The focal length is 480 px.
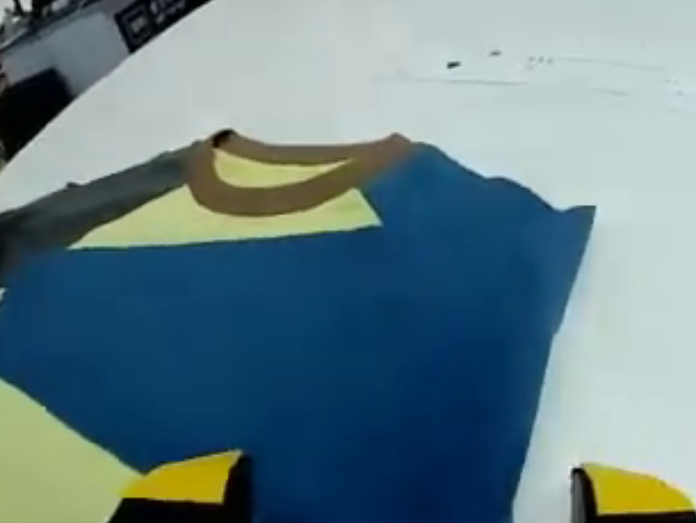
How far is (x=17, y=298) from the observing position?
0.824 ft

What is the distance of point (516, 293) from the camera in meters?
0.17

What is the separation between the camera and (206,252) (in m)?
0.23

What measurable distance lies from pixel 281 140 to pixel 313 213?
89mm

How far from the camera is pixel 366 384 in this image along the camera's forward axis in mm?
158

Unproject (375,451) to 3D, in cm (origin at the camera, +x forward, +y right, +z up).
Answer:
(14.2, 0.8, -5.9)

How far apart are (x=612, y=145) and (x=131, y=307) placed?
25.4 centimetres

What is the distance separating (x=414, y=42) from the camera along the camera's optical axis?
35.6 centimetres

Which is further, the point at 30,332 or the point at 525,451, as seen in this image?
the point at 30,332

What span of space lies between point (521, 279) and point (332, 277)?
75 millimetres

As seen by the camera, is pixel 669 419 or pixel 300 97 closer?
pixel 669 419

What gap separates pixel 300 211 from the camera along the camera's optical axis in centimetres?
23.2

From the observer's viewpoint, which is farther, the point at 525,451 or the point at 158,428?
the point at 158,428

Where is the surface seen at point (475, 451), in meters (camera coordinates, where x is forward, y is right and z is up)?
(0.133, 0.037, -0.057)

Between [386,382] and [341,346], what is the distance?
23 millimetres

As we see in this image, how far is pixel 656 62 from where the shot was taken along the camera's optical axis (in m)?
0.26

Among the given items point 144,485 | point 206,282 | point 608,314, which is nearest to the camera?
point 144,485

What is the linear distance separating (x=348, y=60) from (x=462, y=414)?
303mm

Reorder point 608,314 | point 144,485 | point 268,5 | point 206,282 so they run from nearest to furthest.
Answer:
point 144,485 < point 608,314 < point 206,282 < point 268,5

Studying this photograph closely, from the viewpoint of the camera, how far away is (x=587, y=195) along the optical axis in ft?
0.65

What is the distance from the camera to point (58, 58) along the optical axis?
5.987 feet

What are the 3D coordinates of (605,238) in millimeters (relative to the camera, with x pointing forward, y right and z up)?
(178, 106, 9)

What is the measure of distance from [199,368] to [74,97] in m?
2.37
